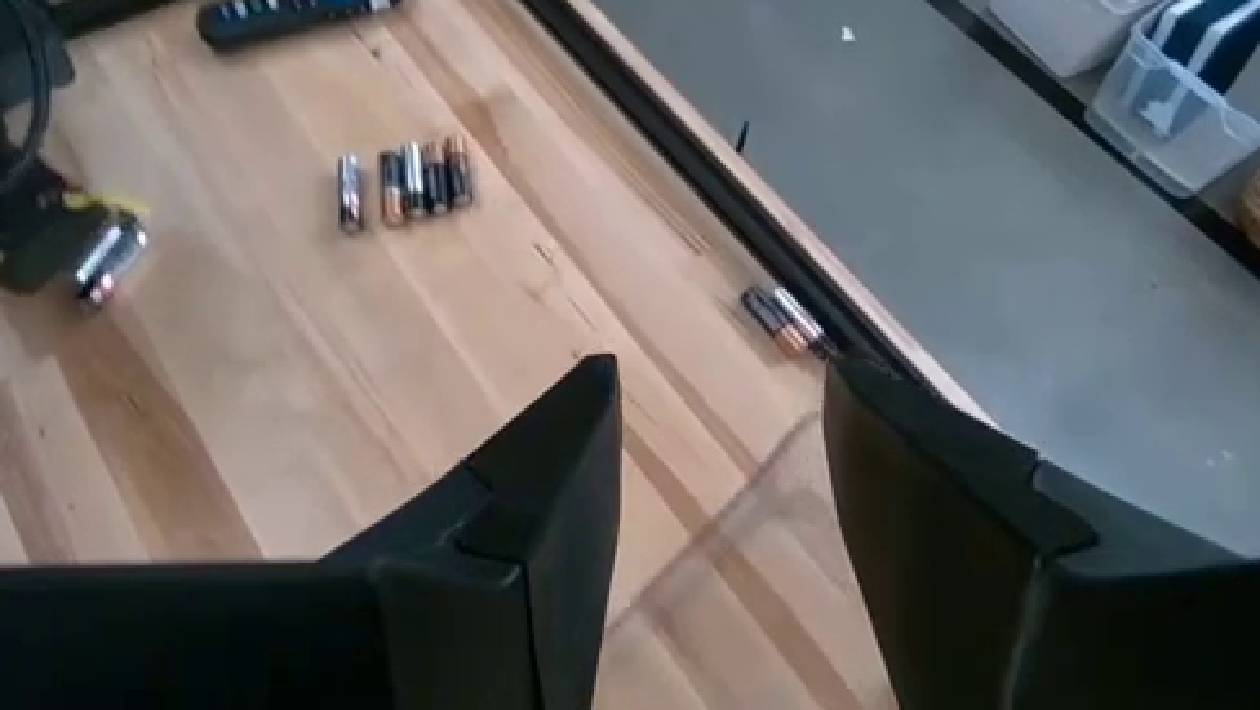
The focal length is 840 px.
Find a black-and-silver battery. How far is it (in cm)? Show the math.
Position in the image: (114, 254)
Opposite edges: (81, 301), (138, 221)
Size in pixels = √((138 − 81)² + (301 − 221)²) = 98 px
True size ≈ 5.4 cm
Depth = focal length × true size ÷ size in pixels = 840 × 5.4 ÷ 98 = 46.3 cm
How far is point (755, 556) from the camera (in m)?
0.438
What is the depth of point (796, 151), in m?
1.692
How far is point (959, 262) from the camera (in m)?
1.598
